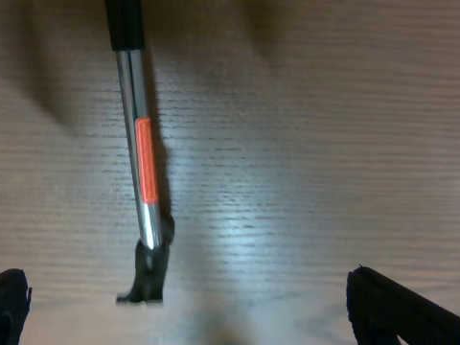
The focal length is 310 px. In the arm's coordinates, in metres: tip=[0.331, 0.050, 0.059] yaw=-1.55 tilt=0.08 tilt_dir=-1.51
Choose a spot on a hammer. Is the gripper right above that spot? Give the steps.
Hammer: at (143, 182)
Where the gripper would land: (183, 179)
Error right in the picture ≈ -0.017 m
Error up in the picture ≈ 0.015 m
Picture right, in the arm's axes = (cos(yaw), sin(yaw)) = (cos(-1.55), sin(-1.55)) = (0.021, -1.000)
Picture up, in the arm's axes = (-sin(yaw), cos(yaw)) = (1.000, 0.021)
Move = error right × picture right + error up × picture up = -0.017 × (0.021, -1.000) + 0.015 × (1.000, 0.021) = (0.015, 0.017) m
Goal = tip + move = (0.331, 0.050) + (0.015, 0.017) = (0.346, 0.067) m
Distance to move = √(0.015² + 0.017²) = 0.023 m
Lined up (within 0.02 m)? 0.023 ≥ 0.02, so no
